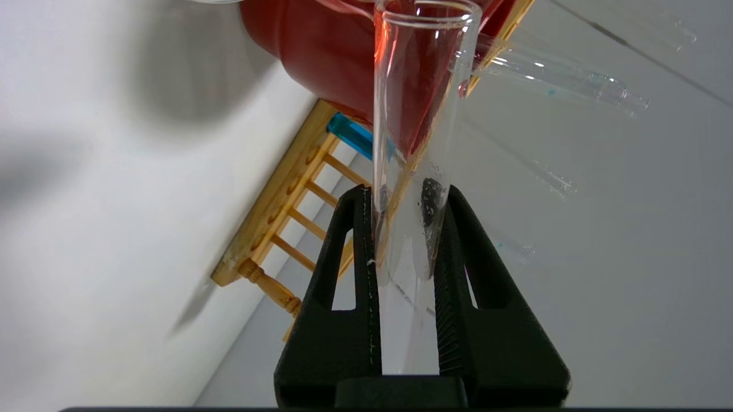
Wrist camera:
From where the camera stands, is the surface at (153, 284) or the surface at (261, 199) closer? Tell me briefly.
the surface at (153, 284)
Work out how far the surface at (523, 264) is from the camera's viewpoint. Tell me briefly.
Looks like 18.5 inches.
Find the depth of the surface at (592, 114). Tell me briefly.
About 17.6 inches from the camera.
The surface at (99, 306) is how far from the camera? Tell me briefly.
Roughly 7.7 inches.
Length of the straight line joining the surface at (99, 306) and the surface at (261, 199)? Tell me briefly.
Best guess: 5.0 inches.
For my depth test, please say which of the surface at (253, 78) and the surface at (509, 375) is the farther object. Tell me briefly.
The surface at (253, 78), I'd say.
